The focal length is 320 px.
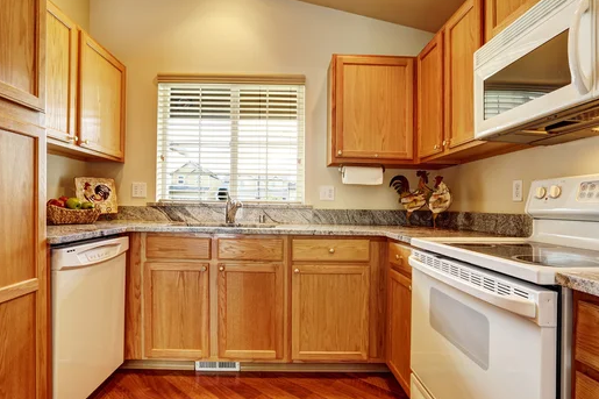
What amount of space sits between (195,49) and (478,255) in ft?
8.00

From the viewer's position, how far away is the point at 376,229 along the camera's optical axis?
6.64ft

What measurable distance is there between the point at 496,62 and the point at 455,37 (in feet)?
1.79

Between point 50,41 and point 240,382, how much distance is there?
215cm

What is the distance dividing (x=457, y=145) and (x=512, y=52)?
0.58 meters

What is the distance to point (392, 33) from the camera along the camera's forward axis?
2.55 m

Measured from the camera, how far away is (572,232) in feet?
4.13

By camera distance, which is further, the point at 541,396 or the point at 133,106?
the point at 133,106

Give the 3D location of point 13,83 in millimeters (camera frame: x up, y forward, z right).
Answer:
(418, 1103, -1029)

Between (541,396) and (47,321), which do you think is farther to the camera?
(47,321)

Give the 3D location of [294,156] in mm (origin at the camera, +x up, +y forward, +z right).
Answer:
(341, 2528, -41)

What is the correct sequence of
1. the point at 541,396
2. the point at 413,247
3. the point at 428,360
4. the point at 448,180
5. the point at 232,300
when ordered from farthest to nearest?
1. the point at 448,180
2. the point at 232,300
3. the point at 413,247
4. the point at 428,360
5. the point at 541,396

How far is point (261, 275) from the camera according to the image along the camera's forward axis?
1942 millimetres

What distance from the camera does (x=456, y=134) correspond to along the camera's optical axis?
1.74m

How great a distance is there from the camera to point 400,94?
87.8 inches

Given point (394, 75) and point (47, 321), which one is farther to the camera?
point (394, 75)

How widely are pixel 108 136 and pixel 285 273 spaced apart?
1.57 meters

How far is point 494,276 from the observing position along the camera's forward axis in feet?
3.02

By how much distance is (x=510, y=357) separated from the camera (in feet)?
2.80

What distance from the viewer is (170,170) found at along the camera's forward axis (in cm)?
248

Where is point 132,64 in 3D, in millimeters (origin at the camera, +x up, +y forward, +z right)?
(1066, 2465, -1327)

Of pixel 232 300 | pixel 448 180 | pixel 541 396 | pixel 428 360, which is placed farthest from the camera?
pixel 448 180

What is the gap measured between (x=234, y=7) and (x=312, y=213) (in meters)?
1.74
